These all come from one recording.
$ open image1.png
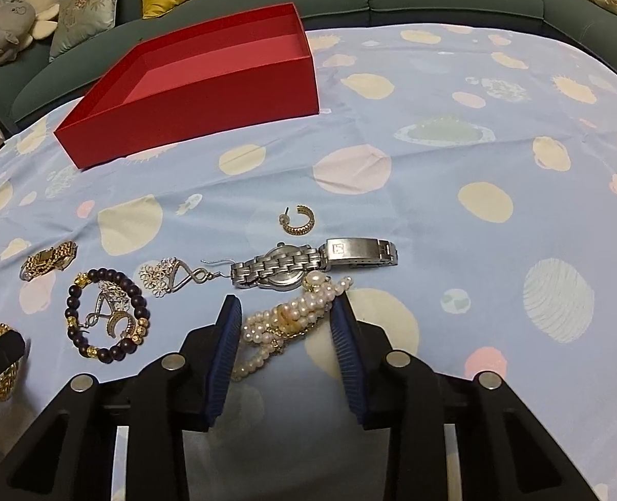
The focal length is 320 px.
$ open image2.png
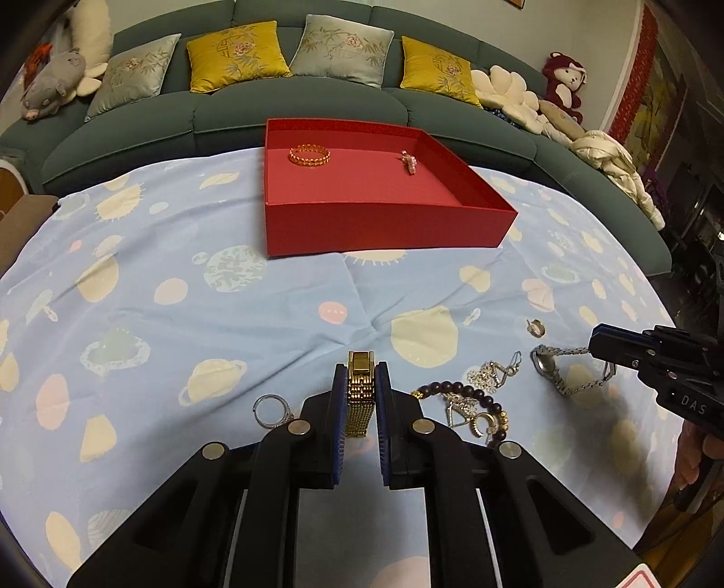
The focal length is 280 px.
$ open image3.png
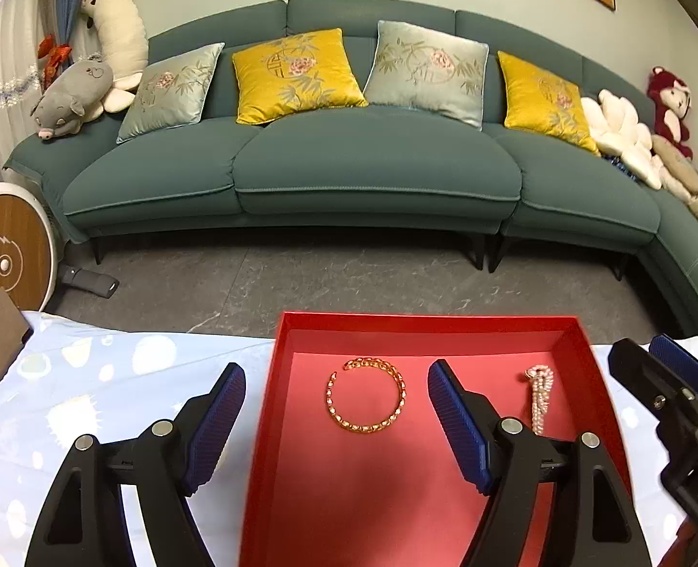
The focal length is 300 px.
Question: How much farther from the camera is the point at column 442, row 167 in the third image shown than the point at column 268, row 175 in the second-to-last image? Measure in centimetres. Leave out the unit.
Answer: 32.5

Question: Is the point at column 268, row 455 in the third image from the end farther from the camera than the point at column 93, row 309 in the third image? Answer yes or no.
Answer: no

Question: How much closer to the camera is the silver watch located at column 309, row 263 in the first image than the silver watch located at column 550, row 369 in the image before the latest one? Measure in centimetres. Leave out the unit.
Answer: 4.1

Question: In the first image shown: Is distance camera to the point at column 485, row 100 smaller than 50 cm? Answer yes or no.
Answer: yes

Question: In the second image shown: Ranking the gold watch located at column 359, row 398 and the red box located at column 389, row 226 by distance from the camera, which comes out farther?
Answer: red box

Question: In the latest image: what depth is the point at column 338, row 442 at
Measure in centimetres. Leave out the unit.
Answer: 17.7

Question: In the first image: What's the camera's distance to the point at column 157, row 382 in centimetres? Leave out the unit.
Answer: 6.7

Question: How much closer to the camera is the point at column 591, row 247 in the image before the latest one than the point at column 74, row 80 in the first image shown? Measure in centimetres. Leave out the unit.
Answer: 36.0

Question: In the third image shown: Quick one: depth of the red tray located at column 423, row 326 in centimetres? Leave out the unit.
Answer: 20.1

